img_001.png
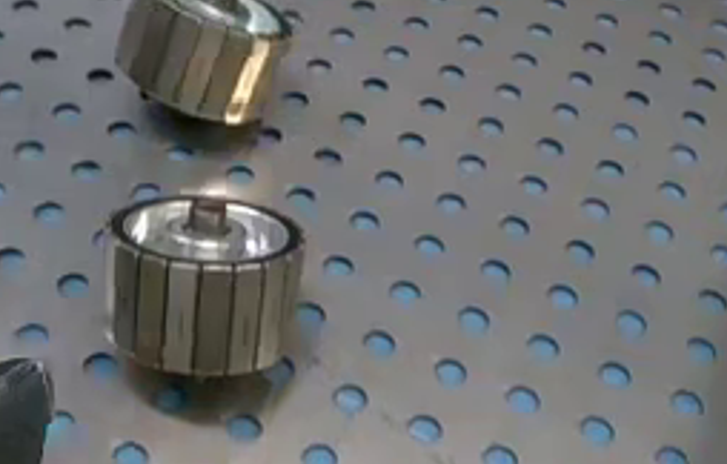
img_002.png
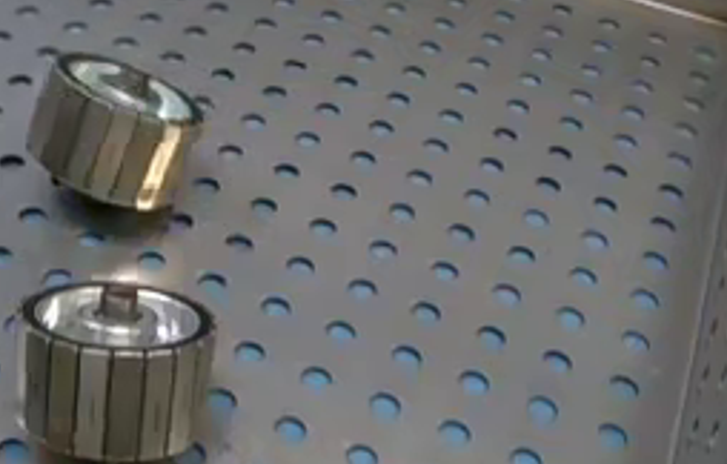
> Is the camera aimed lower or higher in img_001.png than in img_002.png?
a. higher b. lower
b
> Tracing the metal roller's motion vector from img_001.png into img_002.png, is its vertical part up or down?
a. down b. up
a
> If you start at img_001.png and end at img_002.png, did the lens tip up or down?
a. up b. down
a
